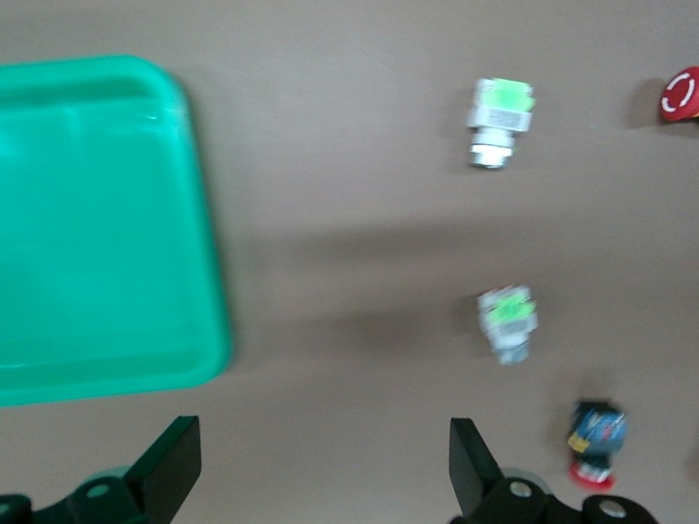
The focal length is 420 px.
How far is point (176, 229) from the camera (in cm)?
35.8
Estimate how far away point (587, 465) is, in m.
0.39
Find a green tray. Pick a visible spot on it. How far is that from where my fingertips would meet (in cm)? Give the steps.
Where the fingertips would meet: at (326, 426), depth ≈ 16.4 cm
Green tray: at (113, 310), depth ≈ 37.6 cm
Forward = object depth − fingertip depth = 37.6 − 16.4 = 21.2 cm
Right of the fingertips ≈ -20.4 cm
Down from the fingertips ≈ -2.3 cm
Distance = √(forward² + right² + down²) = √(21.2² + (-20.4)² + (-2.3)²) = 29.5 cm
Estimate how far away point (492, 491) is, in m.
0.11
